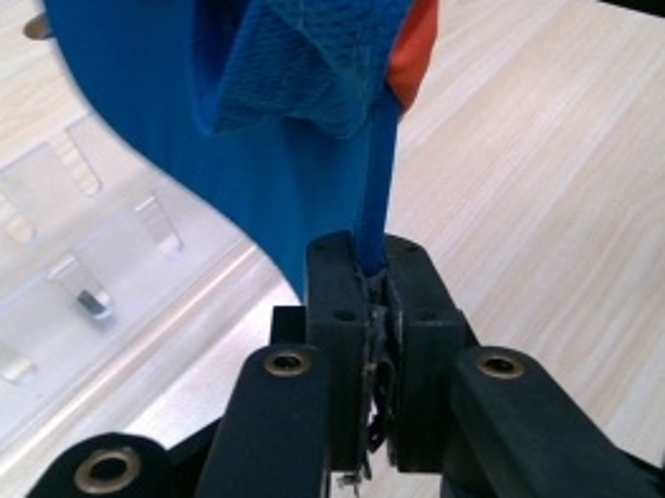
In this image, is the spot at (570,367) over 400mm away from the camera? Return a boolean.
False
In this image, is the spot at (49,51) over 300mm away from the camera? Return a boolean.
True
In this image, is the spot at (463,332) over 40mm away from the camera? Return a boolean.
True
